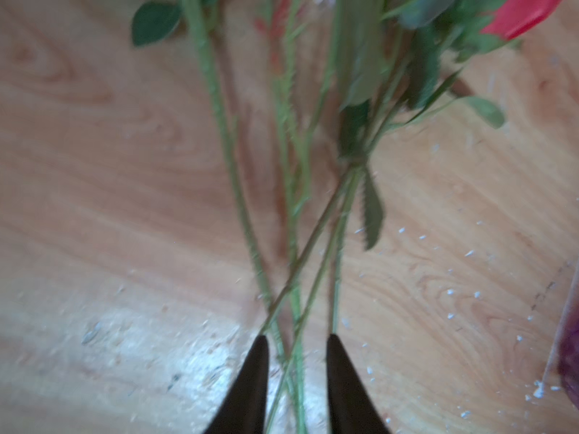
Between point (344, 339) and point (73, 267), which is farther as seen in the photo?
point (344, 339)

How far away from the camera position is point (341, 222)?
15.8cm

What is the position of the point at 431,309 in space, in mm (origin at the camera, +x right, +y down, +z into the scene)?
(106, 64, 182)

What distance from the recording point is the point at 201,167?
135 mm

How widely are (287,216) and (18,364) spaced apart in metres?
0.150

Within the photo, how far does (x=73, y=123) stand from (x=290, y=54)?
11.7 cm

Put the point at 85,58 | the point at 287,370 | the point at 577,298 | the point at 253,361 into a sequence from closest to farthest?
1. the point at 253,361
2. the point at 85,58
3. the point at 287,370
4. the point at 577,298

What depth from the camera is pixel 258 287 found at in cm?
14.8

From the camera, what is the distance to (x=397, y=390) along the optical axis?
180mm

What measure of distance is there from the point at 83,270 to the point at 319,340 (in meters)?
0.139

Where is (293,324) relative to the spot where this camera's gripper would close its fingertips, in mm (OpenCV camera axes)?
(1, 16, 59)

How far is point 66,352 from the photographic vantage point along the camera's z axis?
127mm

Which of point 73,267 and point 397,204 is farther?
point 397,204

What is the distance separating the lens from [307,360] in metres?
0.160

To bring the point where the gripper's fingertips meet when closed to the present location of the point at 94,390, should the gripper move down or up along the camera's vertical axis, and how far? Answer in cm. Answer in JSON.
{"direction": "down", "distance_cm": 3.8}

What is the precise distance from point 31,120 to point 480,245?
0.945 feet

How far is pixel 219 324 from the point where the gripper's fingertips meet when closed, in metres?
0.065

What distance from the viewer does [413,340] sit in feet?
0.591

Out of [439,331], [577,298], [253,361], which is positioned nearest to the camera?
[253,361]

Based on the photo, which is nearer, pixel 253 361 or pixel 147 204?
pixel 253 361

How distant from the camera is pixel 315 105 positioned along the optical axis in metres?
0.148

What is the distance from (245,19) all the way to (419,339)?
0.230 metres

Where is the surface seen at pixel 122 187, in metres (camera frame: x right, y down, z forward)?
(-0.086, -0.014, 0.127)

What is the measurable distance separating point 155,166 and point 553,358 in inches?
13.99

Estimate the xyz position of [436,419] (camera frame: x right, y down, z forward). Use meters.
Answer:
(0.115, 0.148, 0.192)

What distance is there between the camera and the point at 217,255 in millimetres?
141

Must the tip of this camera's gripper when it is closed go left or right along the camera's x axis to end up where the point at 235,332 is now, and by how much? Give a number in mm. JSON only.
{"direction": "left", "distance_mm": 34}
